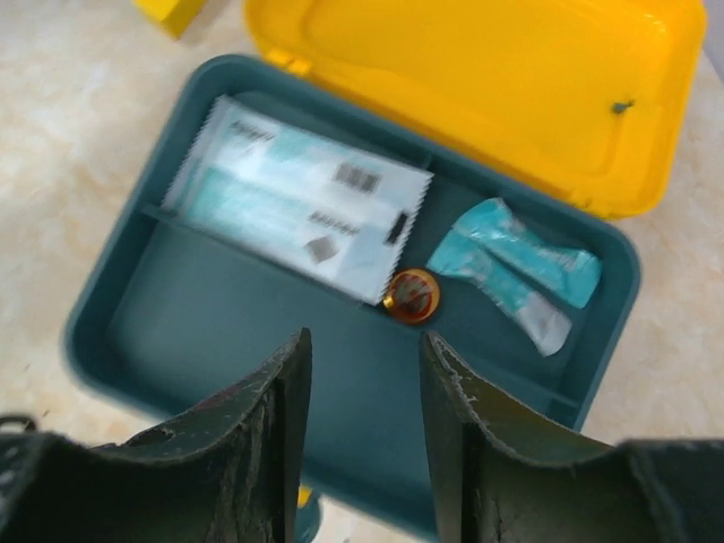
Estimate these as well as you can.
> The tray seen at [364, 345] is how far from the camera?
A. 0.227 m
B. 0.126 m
A
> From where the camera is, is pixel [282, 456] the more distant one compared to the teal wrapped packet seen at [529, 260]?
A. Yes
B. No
B
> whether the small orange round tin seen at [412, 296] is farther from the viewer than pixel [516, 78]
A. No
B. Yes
A
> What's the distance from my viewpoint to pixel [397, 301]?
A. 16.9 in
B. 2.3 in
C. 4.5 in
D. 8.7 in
D
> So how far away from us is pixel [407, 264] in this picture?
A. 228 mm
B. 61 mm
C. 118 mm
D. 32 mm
A
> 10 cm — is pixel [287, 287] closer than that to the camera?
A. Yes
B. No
B
